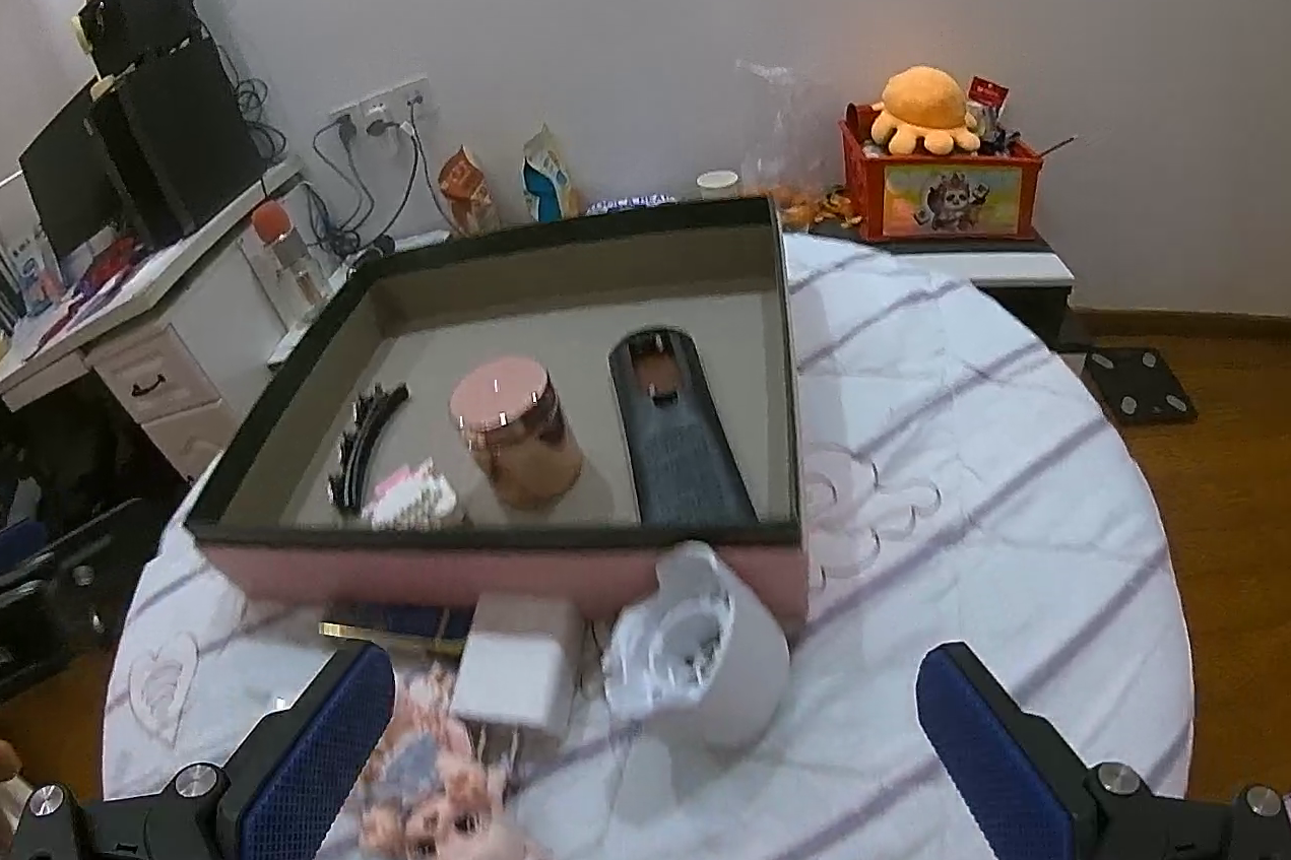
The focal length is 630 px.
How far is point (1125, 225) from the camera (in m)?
1.044
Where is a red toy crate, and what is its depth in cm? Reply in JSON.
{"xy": [919, 194], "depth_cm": 89.1}
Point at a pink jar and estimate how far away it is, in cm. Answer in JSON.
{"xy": [508, 409], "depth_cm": 24.5}
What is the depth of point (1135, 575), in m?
0.192
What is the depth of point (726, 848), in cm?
16.9
